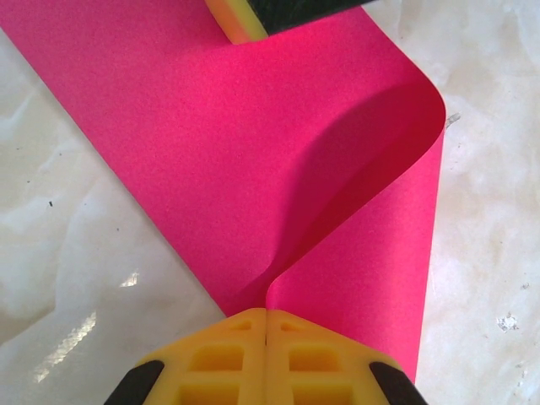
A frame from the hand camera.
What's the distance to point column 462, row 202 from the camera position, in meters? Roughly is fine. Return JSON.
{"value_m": 0.12}
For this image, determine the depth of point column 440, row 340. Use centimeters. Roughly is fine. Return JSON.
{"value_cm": 12}
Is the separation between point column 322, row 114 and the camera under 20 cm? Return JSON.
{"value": true}
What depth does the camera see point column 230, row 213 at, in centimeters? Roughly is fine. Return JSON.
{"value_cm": 10}
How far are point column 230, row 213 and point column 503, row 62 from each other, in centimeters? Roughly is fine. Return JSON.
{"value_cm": 12}
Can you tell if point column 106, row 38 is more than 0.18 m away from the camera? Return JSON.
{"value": false}
